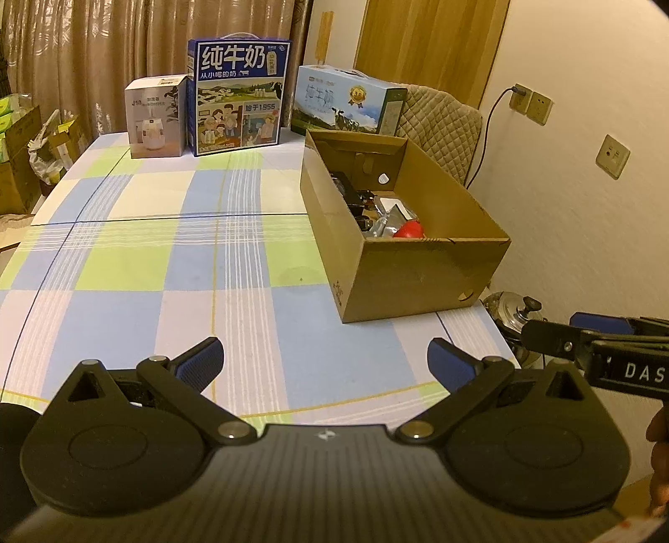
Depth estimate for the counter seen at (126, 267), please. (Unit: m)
I'd estimate 0.385 m.
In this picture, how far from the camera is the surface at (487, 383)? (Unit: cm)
It's about 7.4 cm away.
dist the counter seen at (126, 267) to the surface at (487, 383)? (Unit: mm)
Around 457 mm.
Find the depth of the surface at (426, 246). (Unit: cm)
The depth is 31.7 cm.
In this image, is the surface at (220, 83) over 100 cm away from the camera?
No
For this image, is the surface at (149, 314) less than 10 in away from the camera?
No
